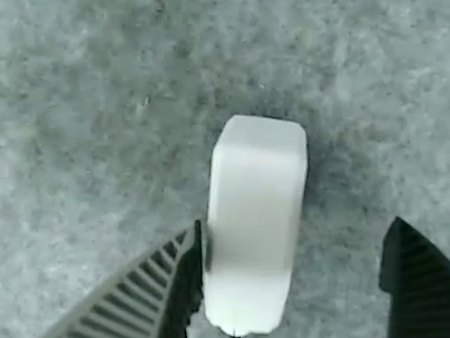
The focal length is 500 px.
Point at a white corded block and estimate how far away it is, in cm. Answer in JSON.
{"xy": [260, 160], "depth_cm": 10.9}
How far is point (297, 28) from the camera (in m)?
0.13
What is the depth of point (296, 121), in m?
0.14
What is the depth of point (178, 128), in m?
0.14
